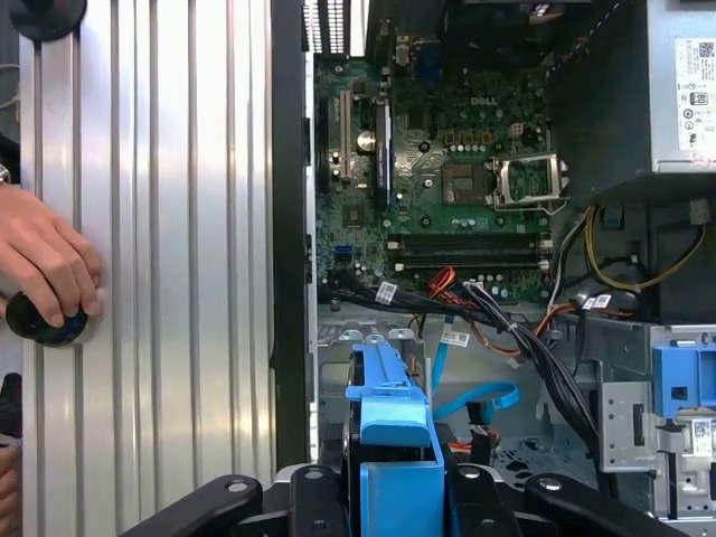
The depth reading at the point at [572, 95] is 410 mm.
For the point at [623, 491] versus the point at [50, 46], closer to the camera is the point at [623, 491].
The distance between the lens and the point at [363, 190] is 441 mm.
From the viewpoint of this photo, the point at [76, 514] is 449 mm away.
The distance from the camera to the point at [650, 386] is 296 mm.
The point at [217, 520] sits 94 mm from the camera.
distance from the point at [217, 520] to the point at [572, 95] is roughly 449 mm
